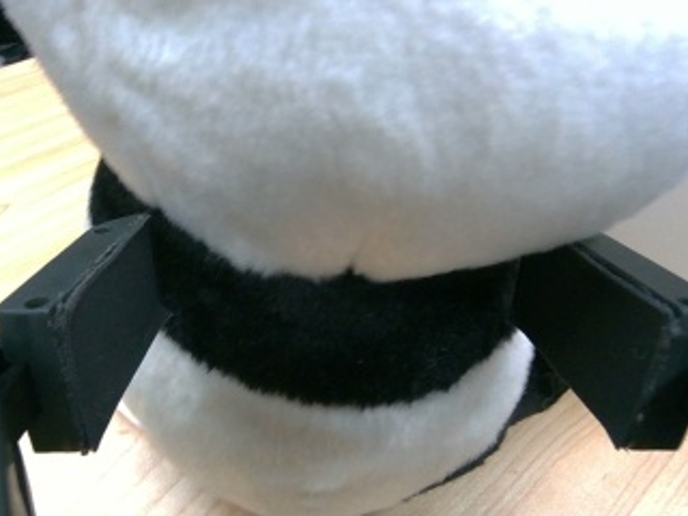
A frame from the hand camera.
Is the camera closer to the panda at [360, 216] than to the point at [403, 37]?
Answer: No.
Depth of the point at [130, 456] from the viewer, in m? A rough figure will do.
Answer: About 0.17 metres.
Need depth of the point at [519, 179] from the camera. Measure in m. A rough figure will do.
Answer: About 0.07 metres.
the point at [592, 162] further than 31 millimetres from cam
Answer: Yes.
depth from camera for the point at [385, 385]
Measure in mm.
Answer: About 97 millimetres.
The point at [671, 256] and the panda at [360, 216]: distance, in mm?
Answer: About 235 millimetres.
